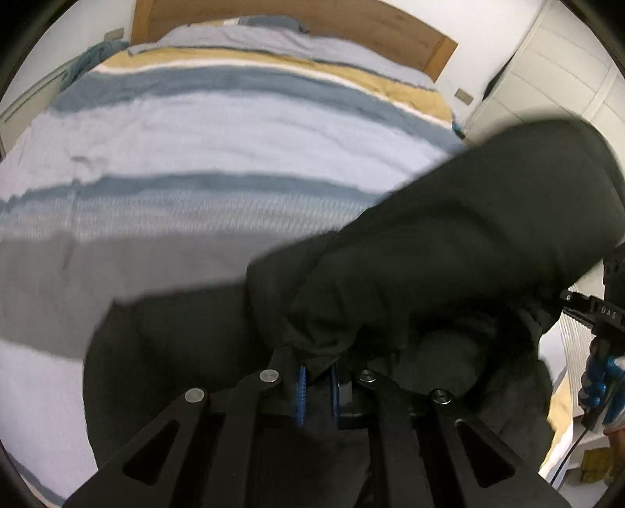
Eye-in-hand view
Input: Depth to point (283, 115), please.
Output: around 0.427 m
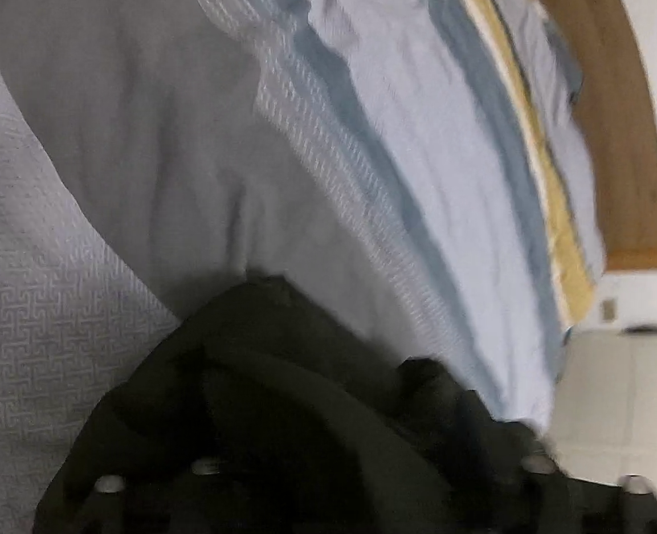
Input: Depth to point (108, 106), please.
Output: around 0.147 m
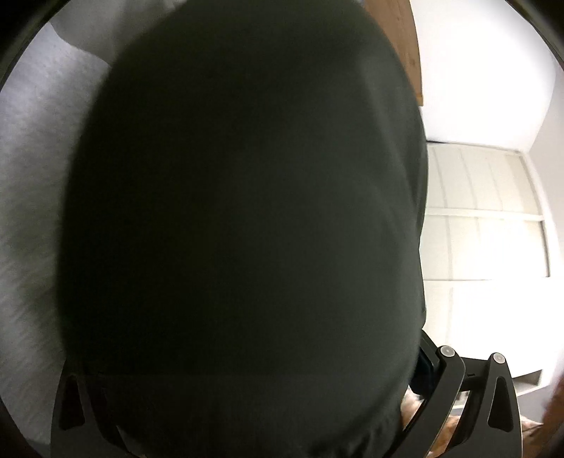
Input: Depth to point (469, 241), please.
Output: around 1.215 m
